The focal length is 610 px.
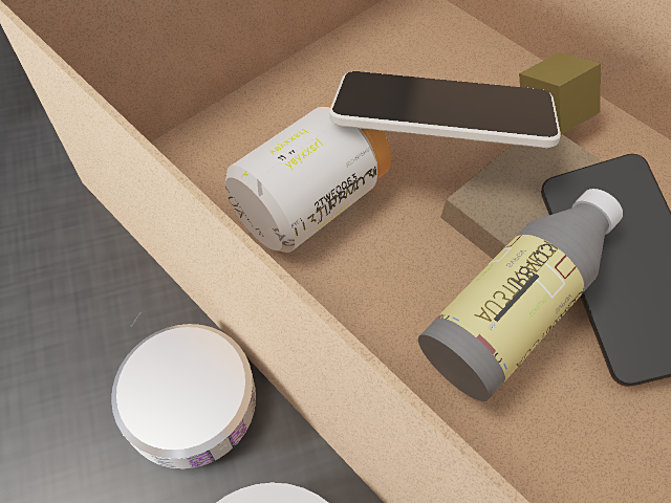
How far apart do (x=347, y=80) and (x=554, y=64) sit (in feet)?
0.581

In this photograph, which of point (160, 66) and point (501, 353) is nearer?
point (501, 353)

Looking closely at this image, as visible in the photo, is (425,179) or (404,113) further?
(425,179)

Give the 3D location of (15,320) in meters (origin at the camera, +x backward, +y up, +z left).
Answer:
(-0.428, -0.048, 0.224)

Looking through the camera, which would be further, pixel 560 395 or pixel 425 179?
pixel 425 179

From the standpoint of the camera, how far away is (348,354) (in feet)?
0.824

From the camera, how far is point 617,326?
1.357 feet

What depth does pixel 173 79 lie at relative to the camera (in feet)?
1.593

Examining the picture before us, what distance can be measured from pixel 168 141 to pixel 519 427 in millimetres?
351

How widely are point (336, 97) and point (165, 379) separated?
0.223 m

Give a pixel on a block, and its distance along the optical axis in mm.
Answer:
[567, 87], 476 mm

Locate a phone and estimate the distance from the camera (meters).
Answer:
[447, 109], 0.425 meters

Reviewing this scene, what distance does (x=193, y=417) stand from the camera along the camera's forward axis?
361 mm

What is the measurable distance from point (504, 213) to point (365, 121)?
5.05 inches

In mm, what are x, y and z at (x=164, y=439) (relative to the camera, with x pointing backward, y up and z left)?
(-354, -109, 99)

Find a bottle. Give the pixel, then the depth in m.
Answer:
(520, 296), 0.364 m

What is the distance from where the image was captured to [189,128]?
52.3 cm

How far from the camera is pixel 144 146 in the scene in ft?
0.965

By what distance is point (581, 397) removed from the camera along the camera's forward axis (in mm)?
409

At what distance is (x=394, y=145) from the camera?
0.520 meters
